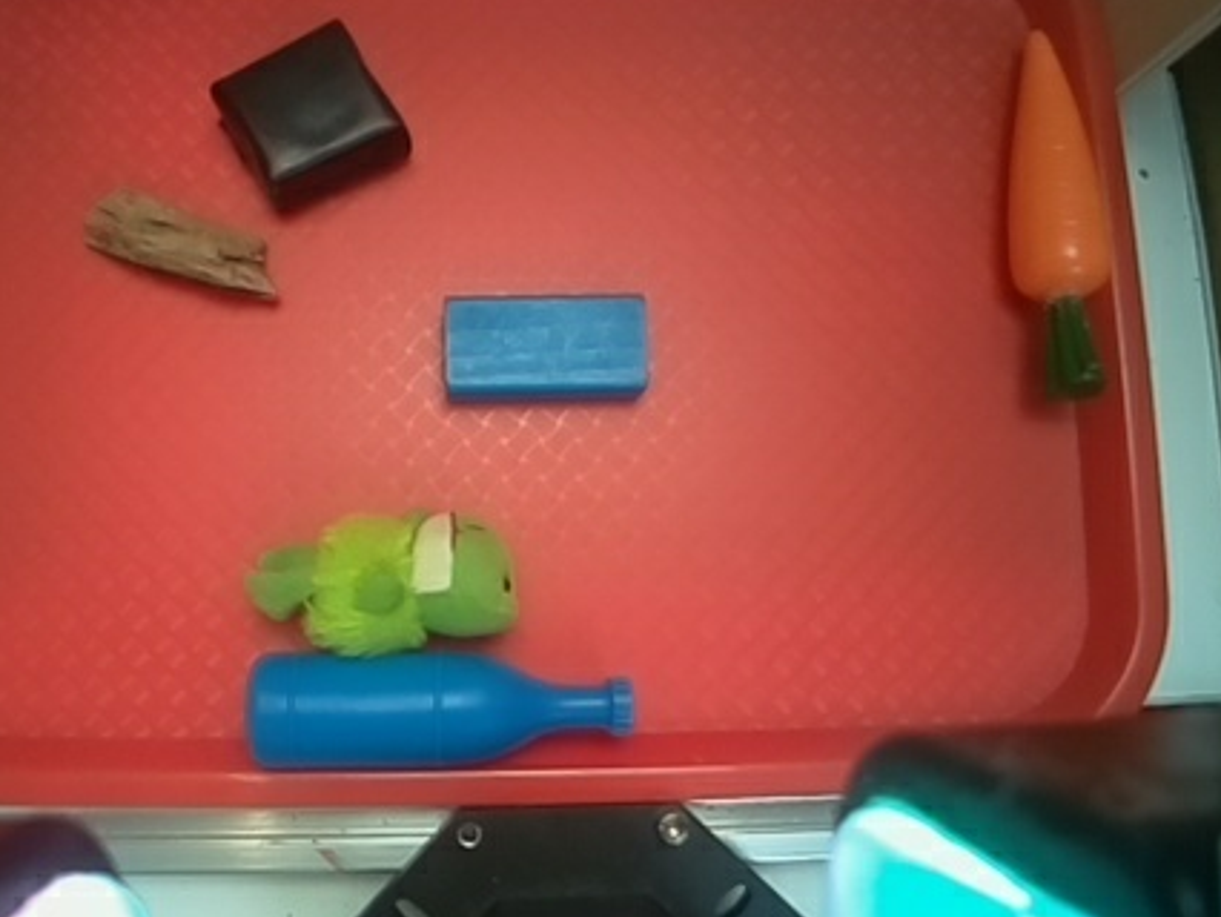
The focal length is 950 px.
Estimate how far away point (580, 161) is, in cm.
30.7
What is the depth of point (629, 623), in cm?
29.2
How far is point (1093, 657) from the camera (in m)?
0.287
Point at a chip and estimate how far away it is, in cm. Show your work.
Position in the image: (184, 242)
Edge pixels: (90, 213), (267, 272)
Apparent size = sqrt((267 - 90)^2 + (272 - 213)^2) = 187 px
Real size ≈ 6.1 cm
Depth = focal length * real size / apparent size = 950 * 6.1 / 187 = 31.0 cm
